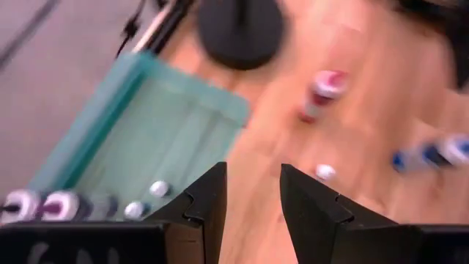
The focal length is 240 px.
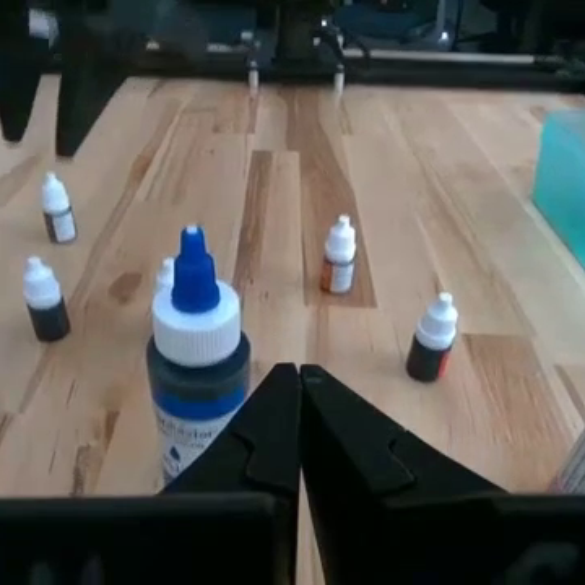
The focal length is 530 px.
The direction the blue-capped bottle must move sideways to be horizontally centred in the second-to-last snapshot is left.
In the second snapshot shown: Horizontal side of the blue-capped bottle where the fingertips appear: right
